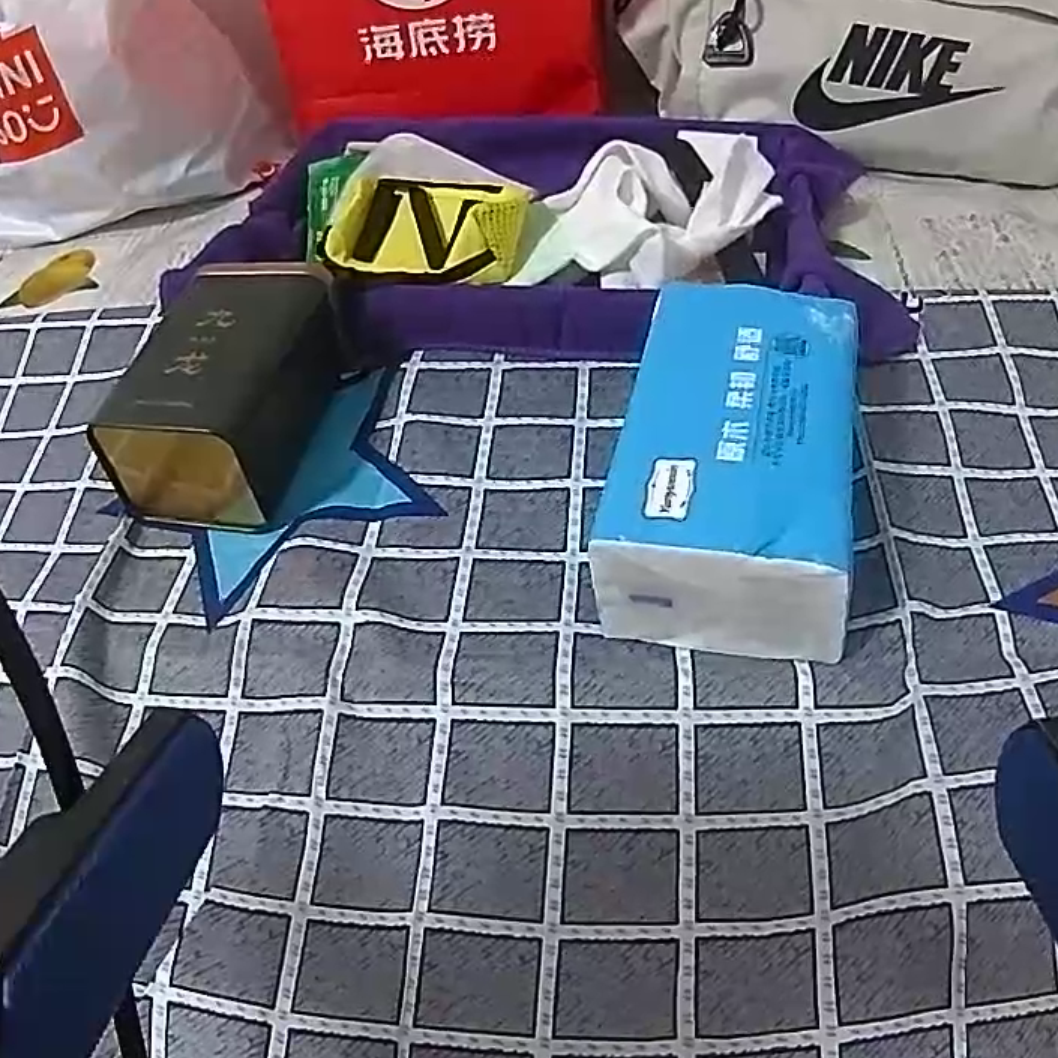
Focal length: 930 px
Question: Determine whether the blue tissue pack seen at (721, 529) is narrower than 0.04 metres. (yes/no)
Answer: no

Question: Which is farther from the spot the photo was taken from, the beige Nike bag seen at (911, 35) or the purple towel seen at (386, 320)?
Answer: beige Nike bag

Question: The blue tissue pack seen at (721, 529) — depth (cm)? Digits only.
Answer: 29.9

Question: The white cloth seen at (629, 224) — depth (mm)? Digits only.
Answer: 439

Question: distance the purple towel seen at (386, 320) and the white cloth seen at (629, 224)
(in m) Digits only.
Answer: 0.130

